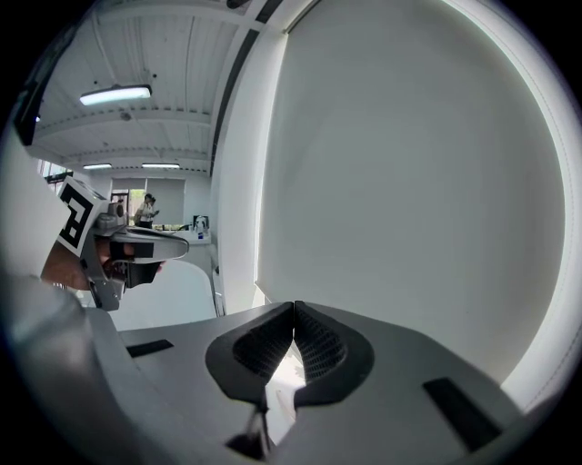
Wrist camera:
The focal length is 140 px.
> Which is closer: the surface at (224, 124), the surface at (288, 181)?
The surface at (288, 181).
> Which one is closer to the lens, the surface at (175, 217) or the surface at (245, 286), in this image?
The surface at (245, 286).
> Is the camera more than 84 centimetres away from the surface at (202, 248)? Yes or no?
Yes.
> what is distance of the surface at (390, 307) to the camera
Answer in cm. A rough figure will do. Say it as you would aloud.
Eighteen centimetres.
> How far does the surface at (306, 295) lie from the point of view of this shot, in cm? A rough figure will do. Say it as you would aloud.
Thirty-six centimetres.
> How far apart, point to point, are the surface at (245, 286) and the surface at (202, 248), in cm? A rough figure will do. Say it as you would aloud.
One hundred nine centimetres.
> Distance of the surface at (306, 295) relative to the surface at (175, 217), in cm? A rough figure will do. Say it as you would aloud.
Six hundred thirty-six centimetres.
> How much is the distance from the surface at (224, 124) to the surface at (390, 307), in cm? A rough figure will do. Say it as you would aloud.
Three hundred five centimetres.
